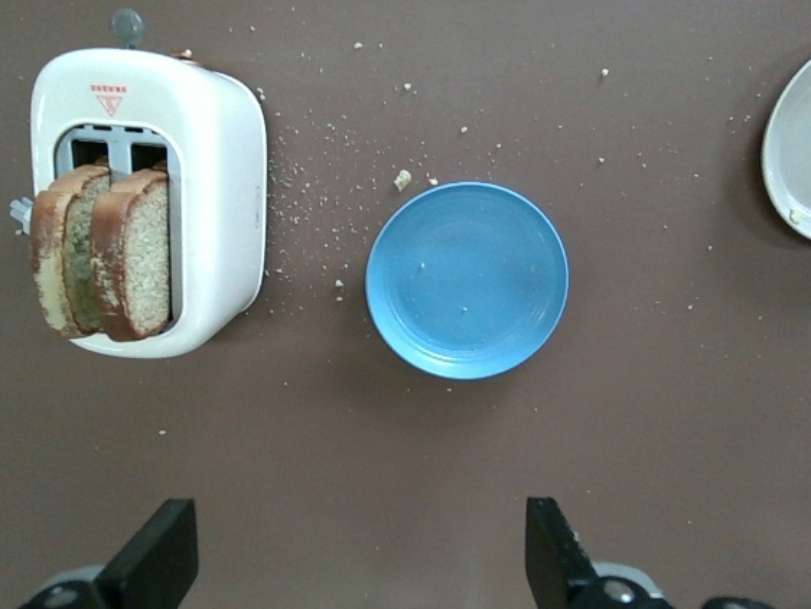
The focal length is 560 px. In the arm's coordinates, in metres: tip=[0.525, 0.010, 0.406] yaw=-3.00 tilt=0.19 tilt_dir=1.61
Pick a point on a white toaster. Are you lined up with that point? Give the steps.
White toaster: pixel (139, 108)
Where the gripper would land: (396, 248)
Error right in the picture ≈ -0.168 m
Error up in the picture ≈ 0.128 m
Picture right, in the arm's axes = (cos(yaw), sin(yaw)) = (cos(-3.00), sin(-3.00)) = (-0.990, -0.141)
Picture up, in the arm's axes = (-sin(yaw), cos(yaw)) = (0.141, -0.990)
Move = error right × picture right + error up × picture up = -0.168 × (-0.990, -0.141) + 0.128 × (0.141, -0.990) = (0.184, -0.103) m
Target = tip + move = (0.525, 0.010) + (0.184, -0.103) = (0.709, -0.093) m
Distance to move = √(0.184² + (-0.103)²) = 0.211 m
Lined up (within 0.02 m)? 0.211 ≥ 0.02, so no
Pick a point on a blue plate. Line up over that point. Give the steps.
Blue plate: pixel (466, 279)
Where the gripper would land: (396, 248)
Error right in the picture ≈ 0.070 m
Error up in the picture ≈ -0.033 m
Picture right, in the arm's axes = (cos(yaw), sin(yaw)) = (cos(-3.00), sin(-3.00)) = (-0.990, -0.141)
Picture up, in the arm's axes = (-sin(yaw), cos(yaw)) = (0.141, -0.990)
Move = error right × picture right + error up × picture up = 0.070 × (-0.990, -0.141) + (-0.033) × (0.141, -0.990) = (-0.074, 0.023) m
Target = tip + move = (0.525, 0.010) + (-0.074, 0.023) = (0.451, 0.033) m
Distance to move = √((-0.074)² + 0.023²) = 0.077 m
Already lined up (within 0.02 m)? 0.077 ≥ 0.02, so no
